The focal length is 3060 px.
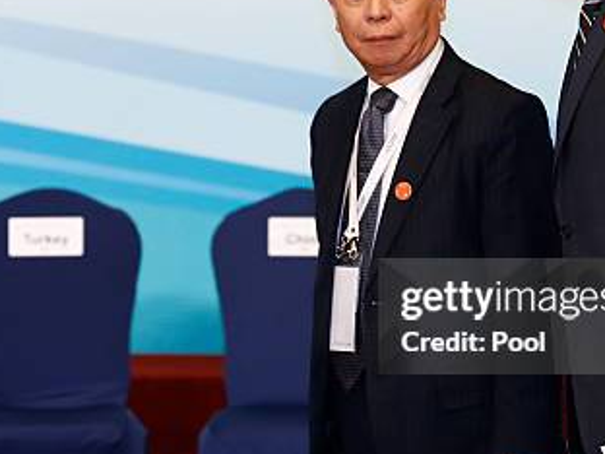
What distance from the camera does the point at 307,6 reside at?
9.55 meters

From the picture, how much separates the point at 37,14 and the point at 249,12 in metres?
0.67

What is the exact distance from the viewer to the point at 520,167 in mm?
4471

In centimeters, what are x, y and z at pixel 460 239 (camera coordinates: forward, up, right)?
(448, -2, 23)

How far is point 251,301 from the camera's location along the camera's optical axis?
7.74 m

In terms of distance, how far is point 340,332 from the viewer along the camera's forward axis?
15.3 ft

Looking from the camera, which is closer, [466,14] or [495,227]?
[495,227]

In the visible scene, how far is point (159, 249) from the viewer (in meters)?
9.61

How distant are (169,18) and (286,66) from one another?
0.40 metres

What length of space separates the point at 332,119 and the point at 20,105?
185 inches

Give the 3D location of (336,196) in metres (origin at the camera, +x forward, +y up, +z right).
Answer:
(4.81, 0.05, 0.05)

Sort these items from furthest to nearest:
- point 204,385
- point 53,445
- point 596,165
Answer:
1. point 204,385
2. point 53,445
3. point 596,165

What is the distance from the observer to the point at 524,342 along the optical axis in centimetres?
448

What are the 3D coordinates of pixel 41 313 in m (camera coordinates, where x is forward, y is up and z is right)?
(7.77, -0.22, -0.66)

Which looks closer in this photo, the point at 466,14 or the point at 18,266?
the point at 18,266

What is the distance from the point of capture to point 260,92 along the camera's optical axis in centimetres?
956

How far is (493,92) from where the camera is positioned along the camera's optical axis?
4.56 m

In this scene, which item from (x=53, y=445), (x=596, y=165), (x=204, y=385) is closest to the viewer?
(x=596, y=165)

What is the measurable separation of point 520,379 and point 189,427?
14.3ft

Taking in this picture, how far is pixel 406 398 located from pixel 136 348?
518cm

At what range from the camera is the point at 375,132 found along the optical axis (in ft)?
15.7

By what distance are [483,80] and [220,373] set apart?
426cm
